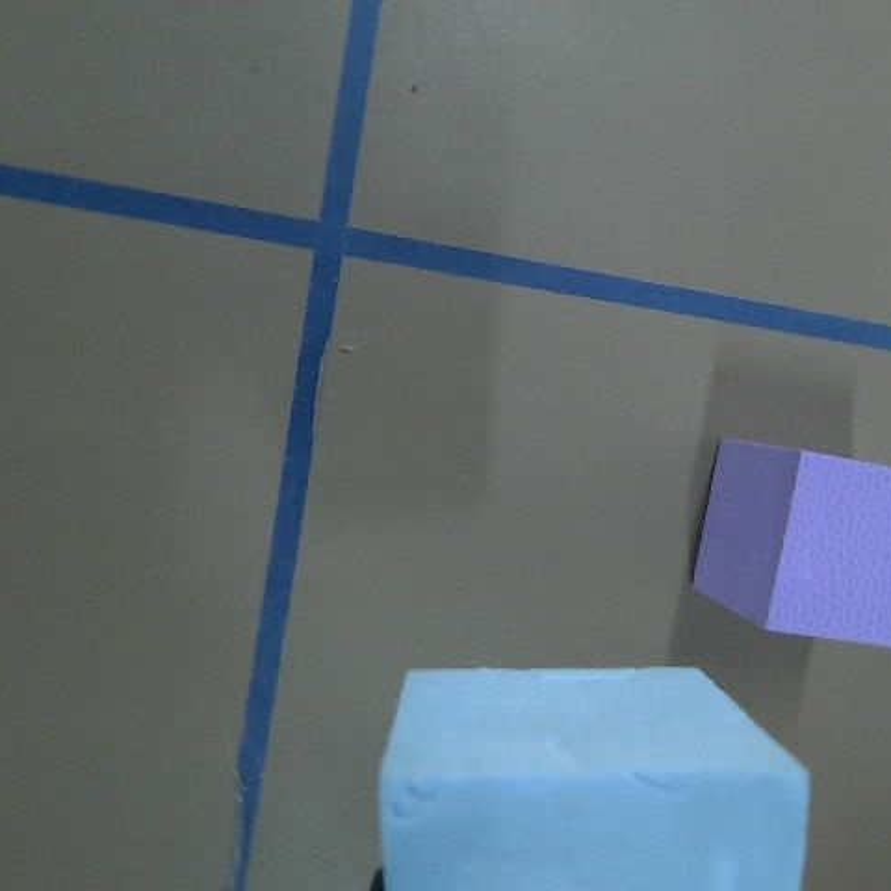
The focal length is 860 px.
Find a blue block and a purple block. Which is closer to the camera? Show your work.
Blue block: at (589, 778), depth ≈ 11.9 cm
Purple block: at (821, 546), depth ≈ 28.4 cm
Depths: 11.9 < 28.4
Closer to the camera: blue block
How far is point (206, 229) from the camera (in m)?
0.295
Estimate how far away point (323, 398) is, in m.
0.308
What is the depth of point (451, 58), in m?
0.306
